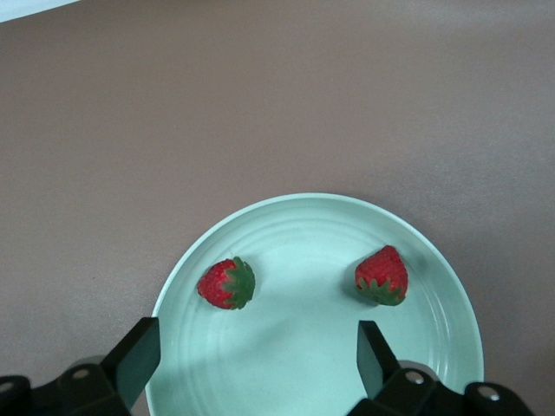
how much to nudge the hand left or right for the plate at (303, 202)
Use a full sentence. Compared with the fingertips, the plate at (303, 202) sits off to the side by 25 mm right.
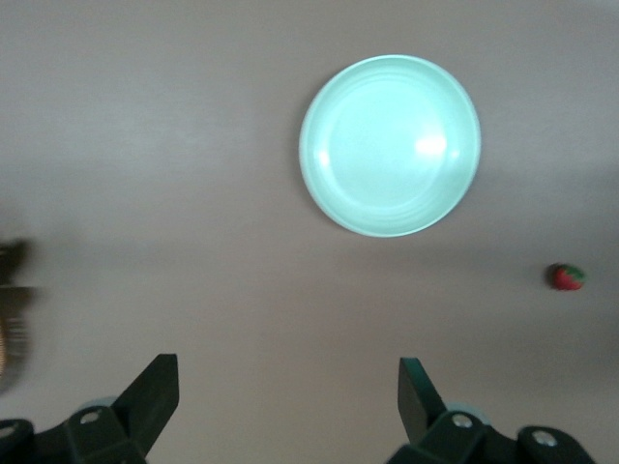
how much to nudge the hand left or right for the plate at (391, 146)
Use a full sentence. Compared with the fingertips, the plate at (391, 146) sits off to the side by 102 mm right.
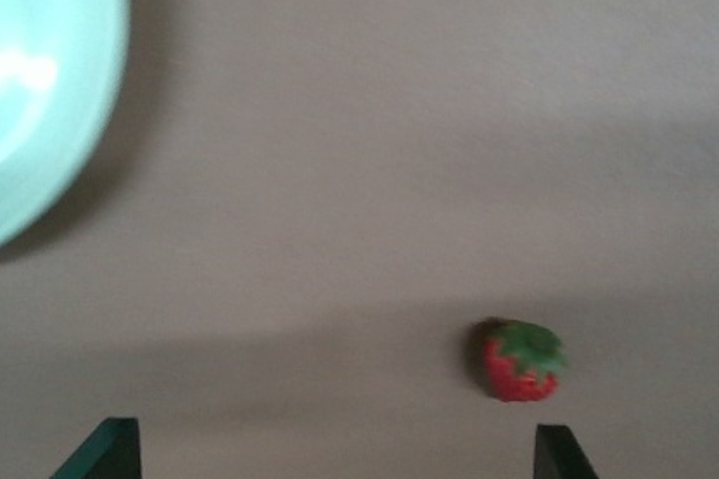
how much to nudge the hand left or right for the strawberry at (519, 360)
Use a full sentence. Compared with the fingertips, the strawberry at (519, 360) sits off to the side by 64 mm right.
